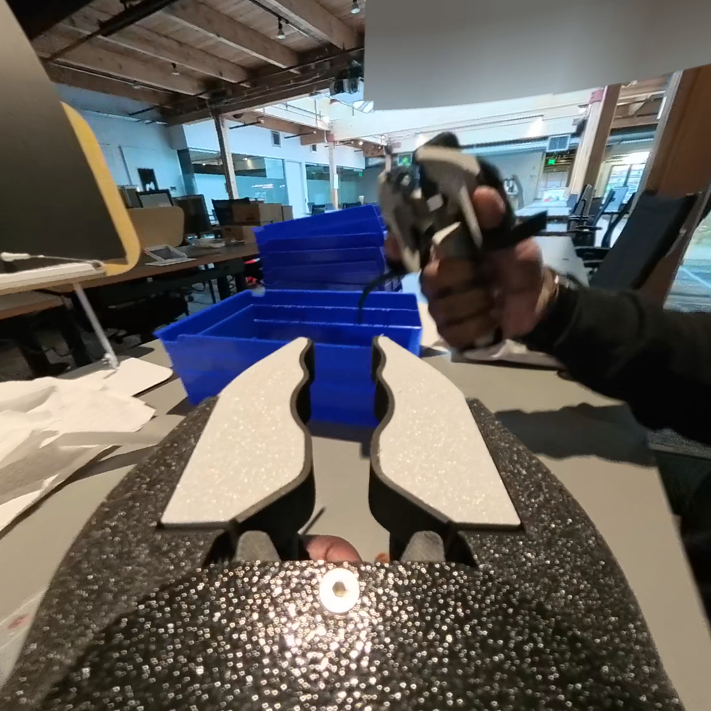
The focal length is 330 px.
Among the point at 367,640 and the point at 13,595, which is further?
the point at 13,595

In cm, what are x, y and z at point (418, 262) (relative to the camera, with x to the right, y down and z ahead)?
(4.6, -6.8, 24.5)

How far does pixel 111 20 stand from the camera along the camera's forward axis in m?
3.893

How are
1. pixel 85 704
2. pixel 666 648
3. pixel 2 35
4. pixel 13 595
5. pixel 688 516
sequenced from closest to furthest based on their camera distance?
1. pixel 85 704
2. pixel 666 648
3. pixel 13 595
4. pixel 688 516
5. pixel 2 35

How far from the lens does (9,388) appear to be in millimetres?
349

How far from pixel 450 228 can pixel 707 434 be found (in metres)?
0.292

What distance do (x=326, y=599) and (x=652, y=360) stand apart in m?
0.341

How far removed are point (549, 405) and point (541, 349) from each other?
13.4 centimetres

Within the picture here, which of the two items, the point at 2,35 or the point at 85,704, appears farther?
the point at 2,35

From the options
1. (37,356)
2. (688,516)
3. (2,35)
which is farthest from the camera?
(37,356)

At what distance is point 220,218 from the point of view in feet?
9.351

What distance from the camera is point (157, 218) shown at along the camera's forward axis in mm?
1745

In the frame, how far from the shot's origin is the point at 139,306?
6.486ft

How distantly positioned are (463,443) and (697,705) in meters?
0.221

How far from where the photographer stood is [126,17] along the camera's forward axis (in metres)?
3.779

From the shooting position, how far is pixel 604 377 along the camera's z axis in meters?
0.291

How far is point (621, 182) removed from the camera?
4862mm

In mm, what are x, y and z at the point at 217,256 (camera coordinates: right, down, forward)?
(-807, -571, 1902)

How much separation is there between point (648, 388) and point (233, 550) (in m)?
0.358

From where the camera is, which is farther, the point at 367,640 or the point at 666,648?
the point at 666,648

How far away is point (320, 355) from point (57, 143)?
48.1 cm

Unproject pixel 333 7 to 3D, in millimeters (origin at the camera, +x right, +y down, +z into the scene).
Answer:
(-307, -4745, 4662)

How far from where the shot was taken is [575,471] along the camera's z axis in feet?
0.981
